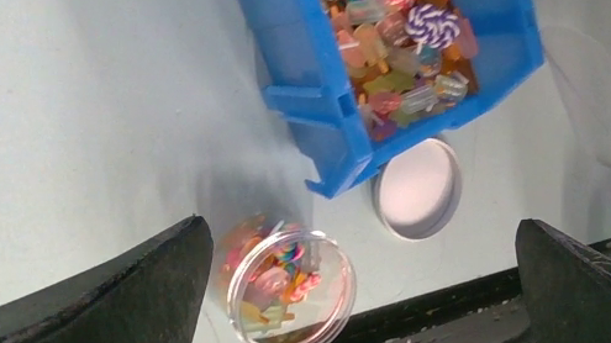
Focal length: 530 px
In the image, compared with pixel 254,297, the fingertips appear higher.
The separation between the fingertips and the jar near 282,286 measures 0.223m.
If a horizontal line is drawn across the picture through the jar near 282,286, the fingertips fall above it.
